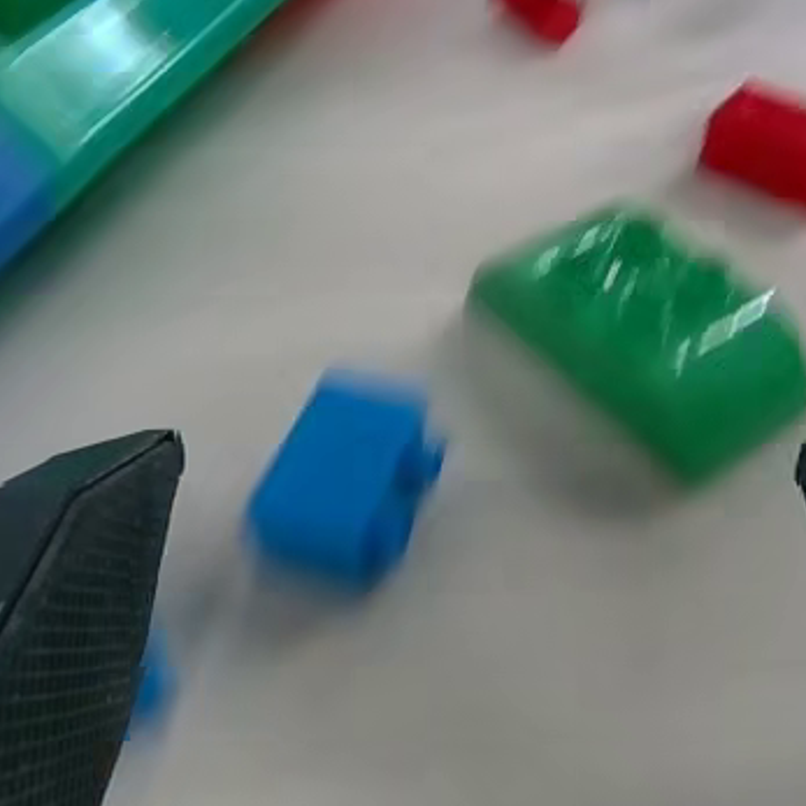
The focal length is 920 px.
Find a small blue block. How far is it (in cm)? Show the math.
Pixel: (330, 509)
Endpoints: (308, 568), (391, 384)
Size in the image = sqrt((391 - 308)^2 + (568 - 384)^2) = 202 px
True size: about 3.4 cm
Distance from the camera = focal length * true size / size in the image = 920 * 3.4 / 202 = 15.5 cm
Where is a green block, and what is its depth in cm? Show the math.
Pixel: (684, 349)
Endpoints: (548, 237), (779, 428)
Size in the image = sqrt((779 - 548)^2 + (428 - 237)^2) = 300 px
True size: about 5.7 cm
Distance from the camera = focal length * true size / size in the image = 920 * 5.7 / 300 = 17.5 cm
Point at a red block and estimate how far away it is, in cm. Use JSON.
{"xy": [786, 145], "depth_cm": 20.8}
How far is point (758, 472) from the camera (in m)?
0.157
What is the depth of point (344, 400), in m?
0.156
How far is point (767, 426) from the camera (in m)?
0.160
